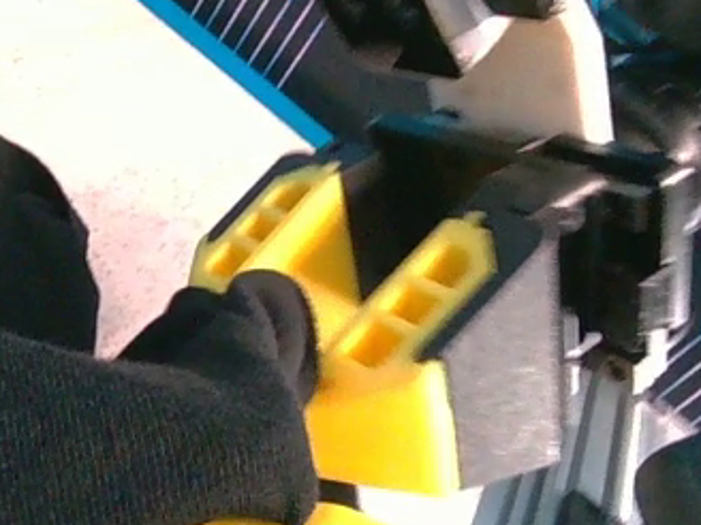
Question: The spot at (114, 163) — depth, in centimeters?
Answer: 53.9 cm, roughly.

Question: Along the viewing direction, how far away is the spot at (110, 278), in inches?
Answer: 18.2 in or so.

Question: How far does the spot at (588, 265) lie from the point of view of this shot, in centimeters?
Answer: Depth: 18.9 cm.

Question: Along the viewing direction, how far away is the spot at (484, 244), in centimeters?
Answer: I'd estimate 17.3 cm.

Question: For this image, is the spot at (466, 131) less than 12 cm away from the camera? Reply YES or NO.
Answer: NO

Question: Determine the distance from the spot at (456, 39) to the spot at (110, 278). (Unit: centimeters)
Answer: 33.0 cm or so.

